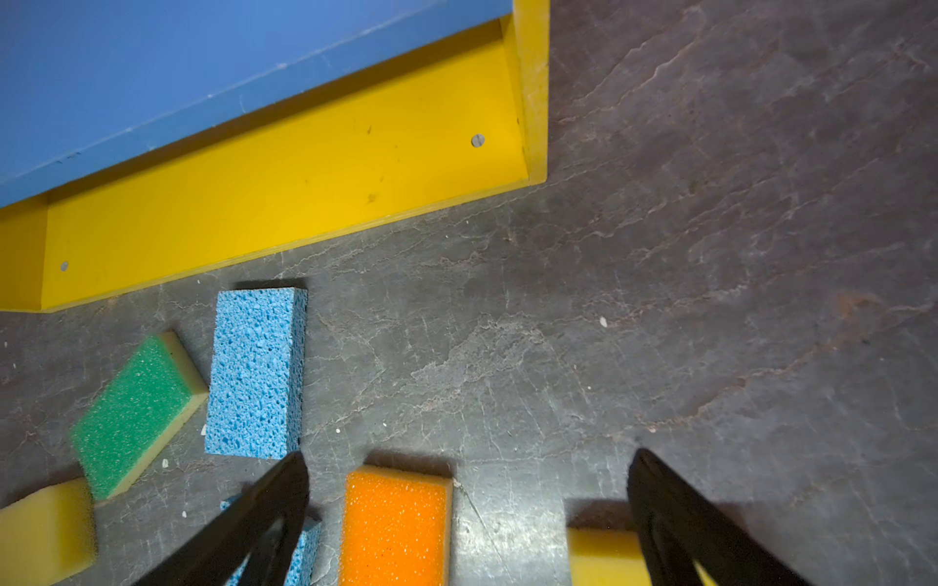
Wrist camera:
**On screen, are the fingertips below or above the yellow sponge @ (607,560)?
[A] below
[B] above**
B

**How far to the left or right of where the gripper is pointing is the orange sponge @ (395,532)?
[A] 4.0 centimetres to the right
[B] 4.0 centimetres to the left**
B

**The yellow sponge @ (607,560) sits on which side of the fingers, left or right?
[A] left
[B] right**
B

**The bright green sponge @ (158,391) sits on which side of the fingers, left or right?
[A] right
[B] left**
B

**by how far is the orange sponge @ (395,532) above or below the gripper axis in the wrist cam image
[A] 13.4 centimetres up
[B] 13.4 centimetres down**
B

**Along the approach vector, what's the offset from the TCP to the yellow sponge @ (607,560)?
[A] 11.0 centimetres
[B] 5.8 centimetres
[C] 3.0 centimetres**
C

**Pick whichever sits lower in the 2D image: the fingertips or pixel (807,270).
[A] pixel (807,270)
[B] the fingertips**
B

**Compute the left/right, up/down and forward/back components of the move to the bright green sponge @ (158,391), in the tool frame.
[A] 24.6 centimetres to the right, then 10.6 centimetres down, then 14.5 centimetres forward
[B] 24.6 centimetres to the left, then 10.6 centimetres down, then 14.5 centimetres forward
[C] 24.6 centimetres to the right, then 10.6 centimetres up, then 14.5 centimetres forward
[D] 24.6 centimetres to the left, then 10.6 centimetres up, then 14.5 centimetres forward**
B

